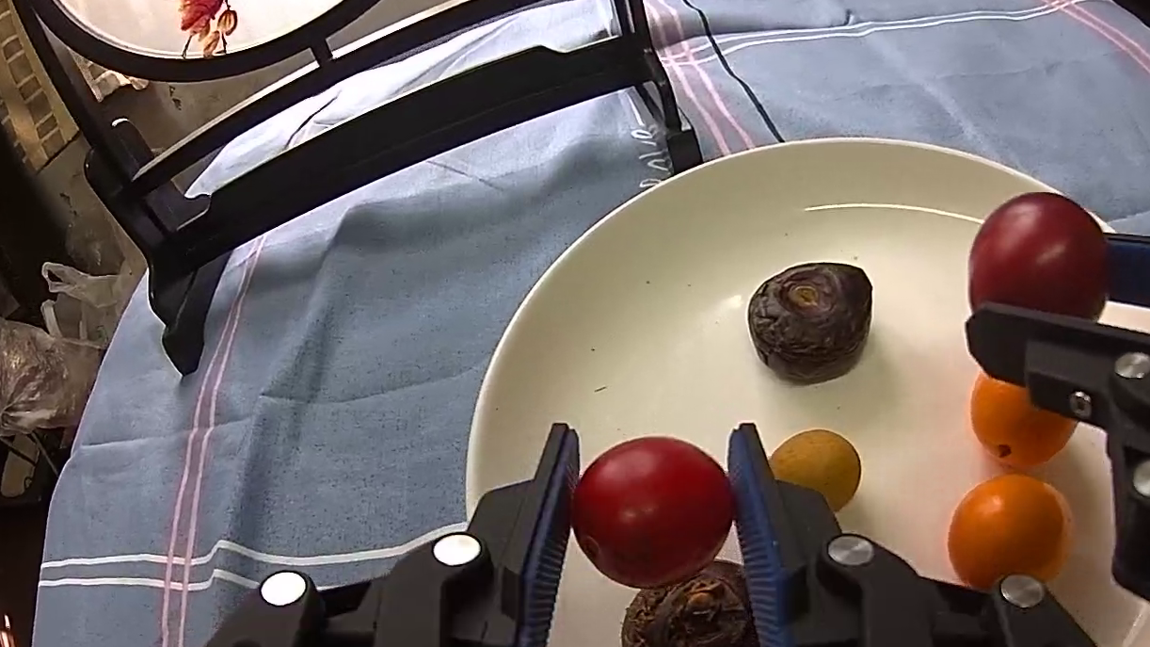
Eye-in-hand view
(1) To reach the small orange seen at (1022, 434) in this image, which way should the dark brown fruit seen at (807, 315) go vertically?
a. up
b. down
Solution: b. down
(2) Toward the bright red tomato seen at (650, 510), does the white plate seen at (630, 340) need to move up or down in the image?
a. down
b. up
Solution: a. down
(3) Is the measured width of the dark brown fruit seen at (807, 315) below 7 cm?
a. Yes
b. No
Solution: a. Yes
